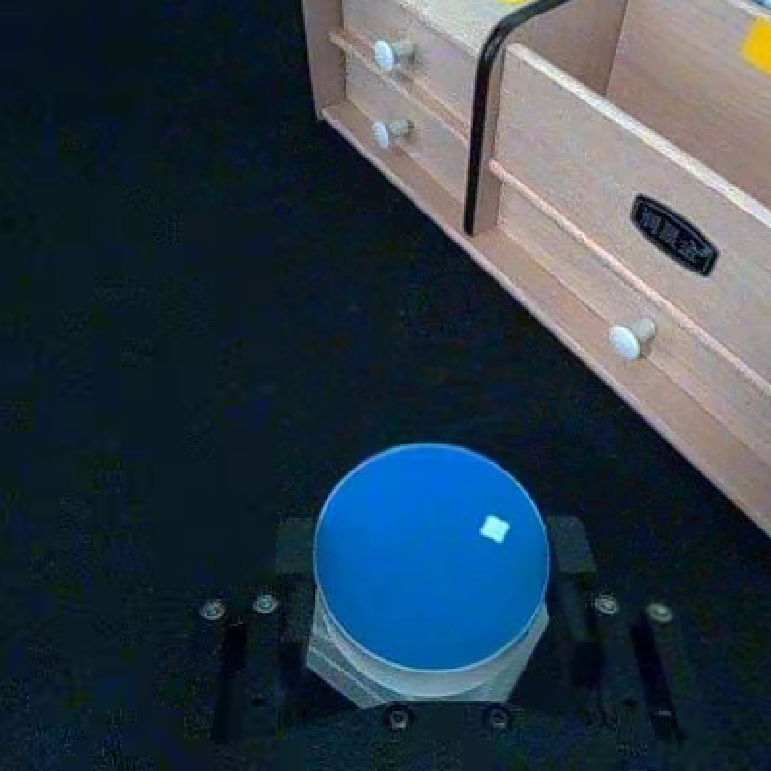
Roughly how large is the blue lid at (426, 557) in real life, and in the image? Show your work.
Physical size: about 4.6 cm
Edges: (315, 557), (547, 557)
Apparent size = 547 - 315 = 232 px
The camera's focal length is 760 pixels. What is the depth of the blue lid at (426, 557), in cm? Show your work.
Depth = focal length * physical size / apparent size = 760 * 4.6 / 232 = 15.1 cm
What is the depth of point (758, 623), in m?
0.21
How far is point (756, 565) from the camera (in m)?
0.23
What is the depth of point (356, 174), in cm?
34.0
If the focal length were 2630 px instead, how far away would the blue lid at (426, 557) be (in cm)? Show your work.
Depth = focal length * physical size / apparent size = 2630 * 4.6 / 232 = 52.1 cm
